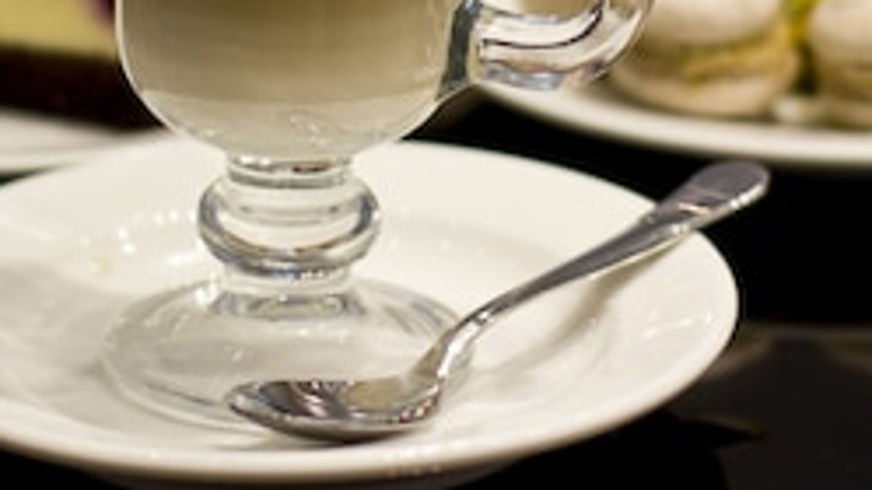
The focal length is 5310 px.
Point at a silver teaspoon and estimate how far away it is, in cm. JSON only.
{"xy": [453, 351], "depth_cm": 92.2}
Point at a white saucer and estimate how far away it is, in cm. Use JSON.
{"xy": [134, 236], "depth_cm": 98.4}
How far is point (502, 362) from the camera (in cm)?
93.3
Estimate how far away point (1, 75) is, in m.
1.09
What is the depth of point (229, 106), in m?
0.93
